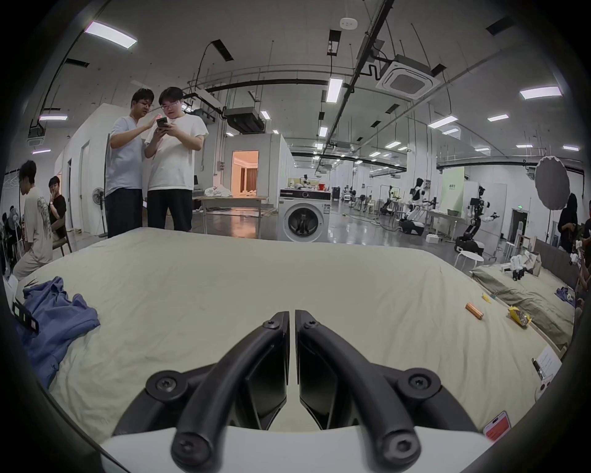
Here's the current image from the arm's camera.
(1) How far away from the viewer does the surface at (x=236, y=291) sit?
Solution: I'd estimate 44.1 centimeters.
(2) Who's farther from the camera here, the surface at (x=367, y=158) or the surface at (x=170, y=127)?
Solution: It's the surface at (x=367, y=158).
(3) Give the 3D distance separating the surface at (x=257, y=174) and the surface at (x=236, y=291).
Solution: They're about 672.3 centimeters apart.
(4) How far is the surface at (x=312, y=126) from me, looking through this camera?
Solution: Looks like 690.6 centimeters.
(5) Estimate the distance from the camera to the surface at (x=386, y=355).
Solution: It's about 24.9 centimeters away.
